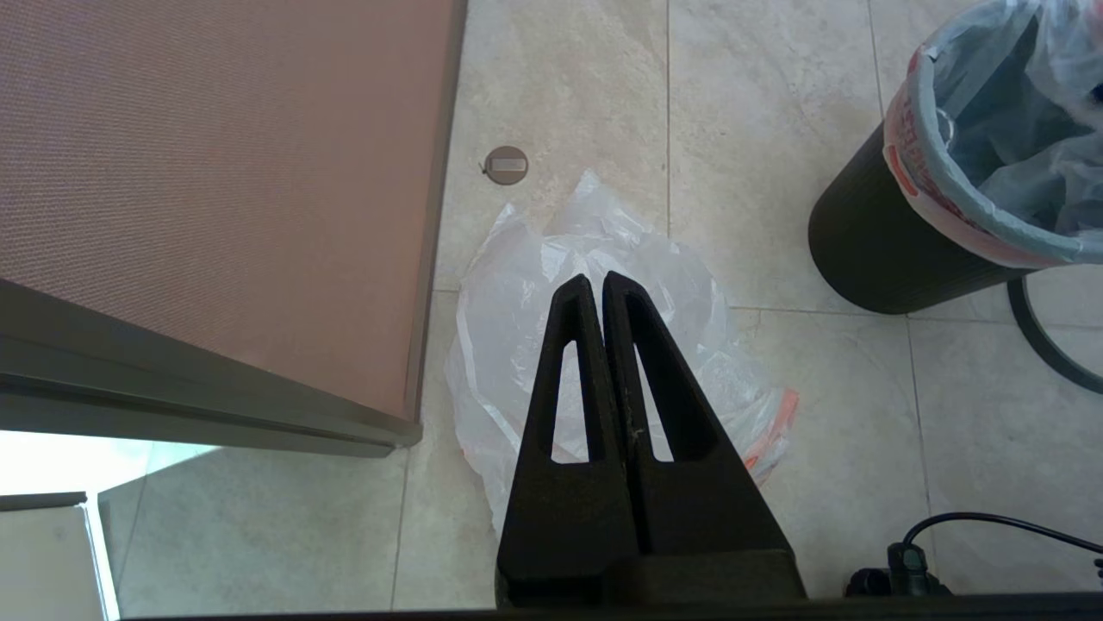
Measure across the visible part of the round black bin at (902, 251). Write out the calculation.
True size ≈ 19.2 cm
Edges: (832, 180), (951, 300)
Apparent size = √((951 - 832)² + (300 - 180)²) = 169 px
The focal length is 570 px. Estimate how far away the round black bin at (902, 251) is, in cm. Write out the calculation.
Distance = focal length · true size / apparent size = 570 · 19.2 / 169 = 64.8 cm
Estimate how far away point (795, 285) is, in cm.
75.1
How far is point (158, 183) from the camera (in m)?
0.213
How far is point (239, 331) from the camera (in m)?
0.275
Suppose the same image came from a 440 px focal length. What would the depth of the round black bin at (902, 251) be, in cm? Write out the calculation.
Distance = focal length · true size / apparent size = 440 · 19.2 / 169 = 50.0 cm
